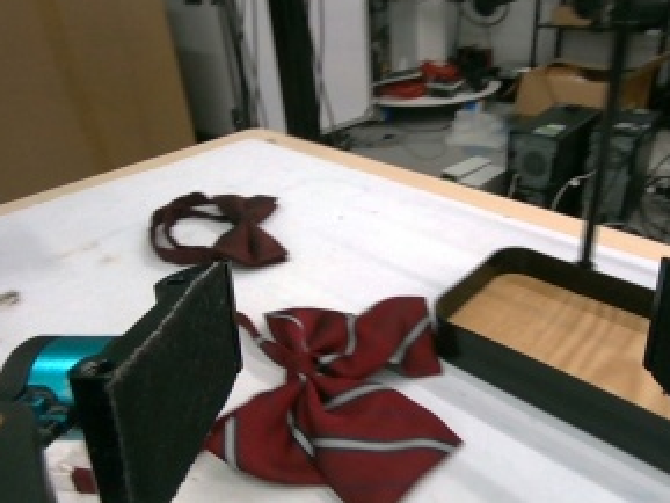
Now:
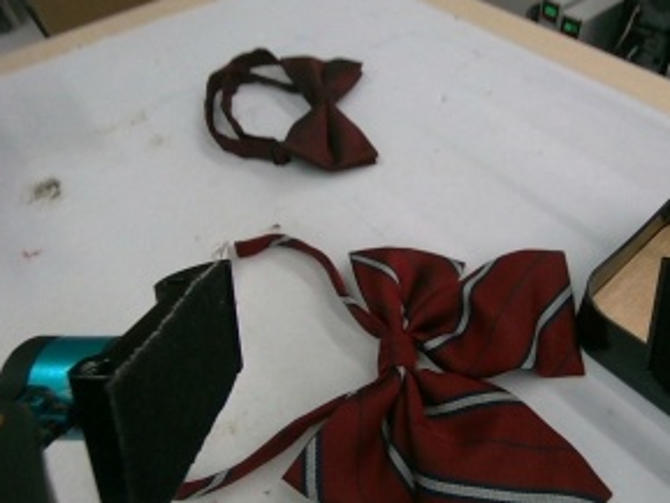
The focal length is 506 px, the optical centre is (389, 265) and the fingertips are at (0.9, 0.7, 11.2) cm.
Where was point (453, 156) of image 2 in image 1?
[346, 251]
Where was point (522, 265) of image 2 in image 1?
[392, 306]
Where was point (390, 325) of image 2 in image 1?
[294, 350]
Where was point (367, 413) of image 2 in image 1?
[275, 406]
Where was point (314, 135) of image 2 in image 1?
[237, 242]
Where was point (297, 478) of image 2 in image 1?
[219, 448]
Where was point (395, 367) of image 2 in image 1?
[297, 374]
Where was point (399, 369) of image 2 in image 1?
[301, 376]
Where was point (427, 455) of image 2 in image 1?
[321, 427]
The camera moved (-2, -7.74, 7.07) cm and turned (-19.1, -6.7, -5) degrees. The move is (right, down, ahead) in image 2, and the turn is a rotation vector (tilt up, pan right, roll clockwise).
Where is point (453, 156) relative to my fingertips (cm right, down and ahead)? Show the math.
Same point in image 1: (346, 251)
Lens distortion: small
With the camera's turn undone = (346, 251) rotated by (19.1, 6.7, 5) degrees = (414, 73)
Parallax in y = 73 - 156 = -83 px
Pixels from centre = 73 - 265 = -192 px
Depth = (focal length × move down - pixels from centre × move ahead) / parallax = (506 × (-7.74) - (-192) × 7.07) / (-83) = (-3916.44 - (-1357.44)) / (-83) = -2559 / (-83) = 30.8 cm
Right of the camera = (x - centre x) × depth / focal length = (453 - 389) × 30.8 / 506 = 3.9 cm
Down from the camera = (y - centre y) × depth / focal length = (156 - 265) × 30.8 / 506 = -6.6 cm
From the fingertips = (right, down, depth) - fingertips = (3.9, -6.6, 30.8) - (0.9, 0.7, 11.2) = (3.0, -7.3, 19.6) cm
If I closed now, would that point be between the fingertips? no
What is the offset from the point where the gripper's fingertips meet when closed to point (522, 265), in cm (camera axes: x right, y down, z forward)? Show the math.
Same point in image 1: (392, 306)
Lens distortion: small
With the camera's turn undone = (392, 306) rotated by (19.1, 6.7, 5) degrees = (457, 137)
Parallax in y = 137 - 265 = -128 px
Pixels from centre = 137 - 265 = -128 px
Depth = (focal length × move down - pixels from centre × move ahead) / parallax = (506 × (-7.74) - (-128) × 7.07) / (-128) = (-3916.44 - (-904.96)) / (-128) = -3011.48 / (-128) = 23.5 cm
Right of the camera = (x - centre x) × depth / focal length = (522 - 389) × 23.5 / 506 = 6.2 cm
Down from the camera = (y - centre y) × depth / focal length = (265 - 265) × 23.5 / 506 = 0.0 cm
From the fingertips = (right, down, depth) - fingertips = (6.2, 0.0, 23.5) - (0.9, 0.7, 11.2) = (5.3, -0.7, 12.3) cm
If I closed now, would that point be between the fingertips? no
